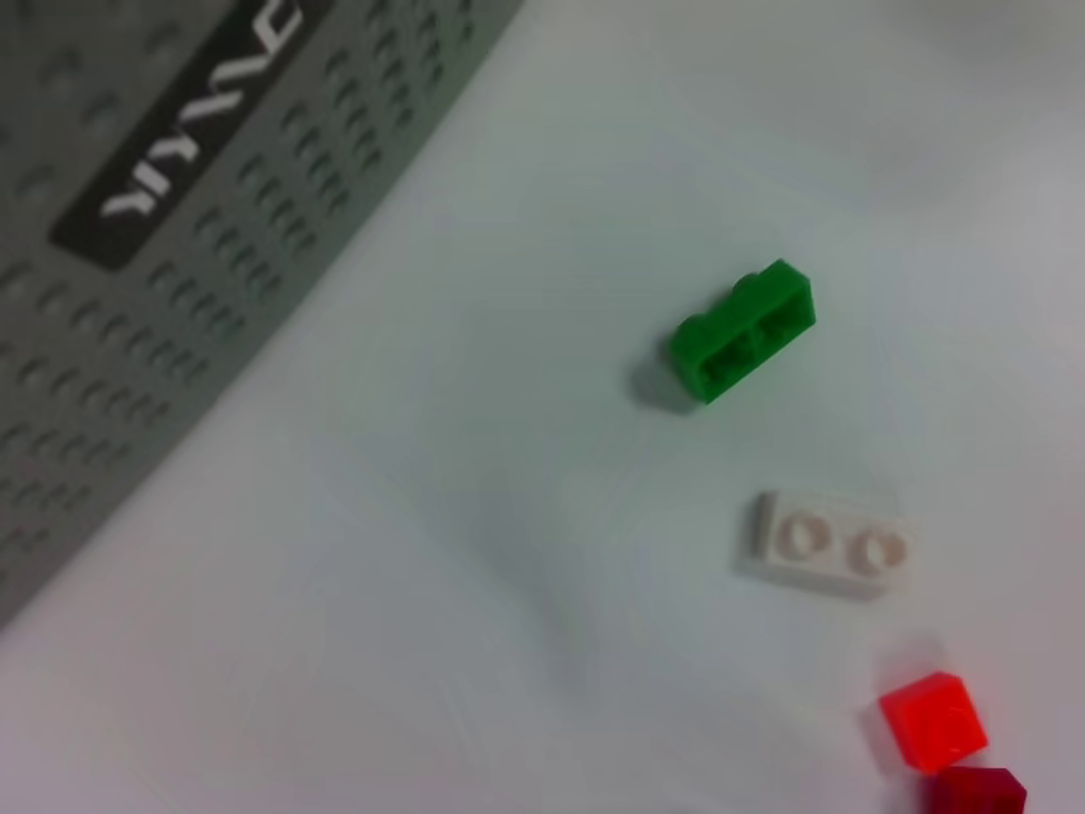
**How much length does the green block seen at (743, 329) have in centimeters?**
Around 3.4 cm.

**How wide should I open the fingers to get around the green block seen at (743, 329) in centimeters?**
Around 1.7 cm.

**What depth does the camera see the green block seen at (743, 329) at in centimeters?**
Around 22.0 cm.

